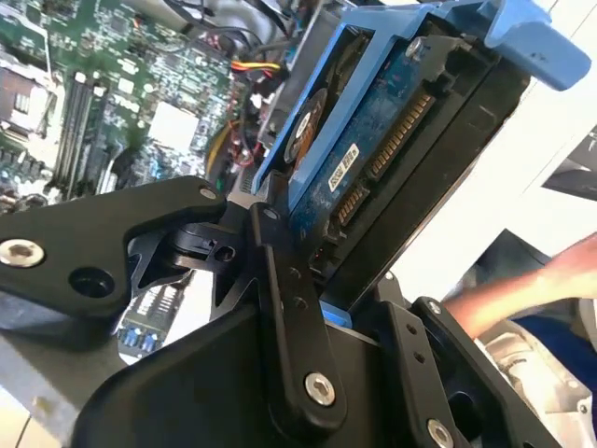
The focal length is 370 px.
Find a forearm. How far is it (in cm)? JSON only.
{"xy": [486, 305], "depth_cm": 79.1}
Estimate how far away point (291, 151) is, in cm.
17.2
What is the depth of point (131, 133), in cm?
43.8
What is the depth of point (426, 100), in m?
0.091
